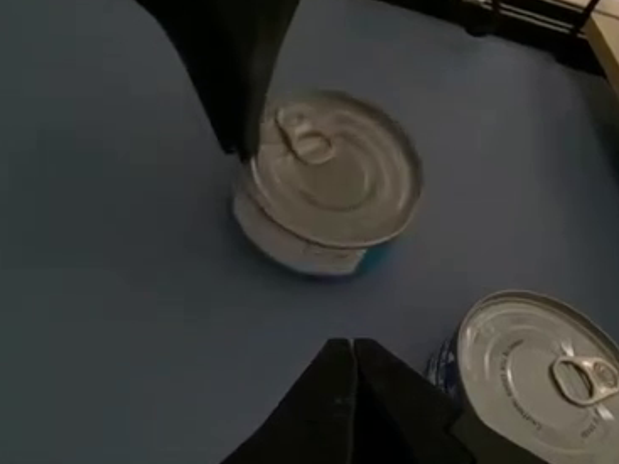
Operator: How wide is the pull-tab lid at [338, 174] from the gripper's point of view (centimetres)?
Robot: 7.2
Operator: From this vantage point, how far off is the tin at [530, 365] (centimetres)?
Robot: 21.8
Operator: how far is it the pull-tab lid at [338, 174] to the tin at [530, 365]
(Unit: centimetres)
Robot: 11.0
